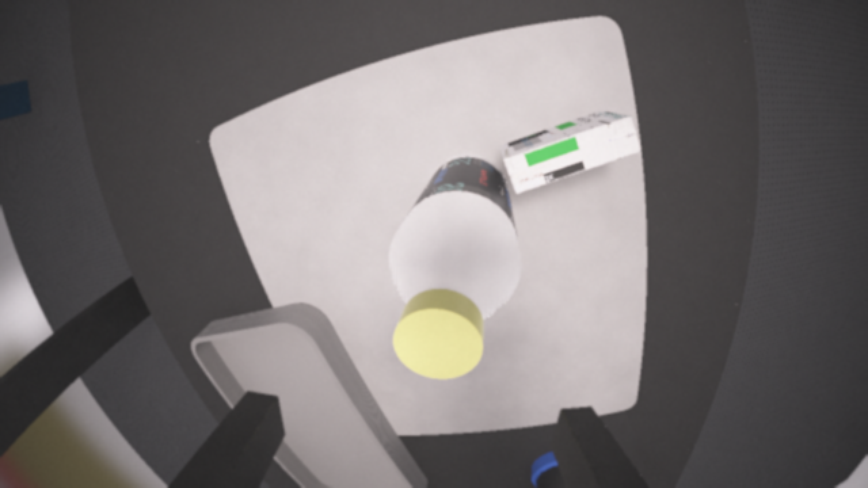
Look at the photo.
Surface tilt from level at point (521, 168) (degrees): 0
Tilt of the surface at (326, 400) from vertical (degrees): 90
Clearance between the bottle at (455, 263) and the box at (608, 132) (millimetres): 5
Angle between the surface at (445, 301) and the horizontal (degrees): 90
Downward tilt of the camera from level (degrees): 65
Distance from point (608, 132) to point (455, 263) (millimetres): 139
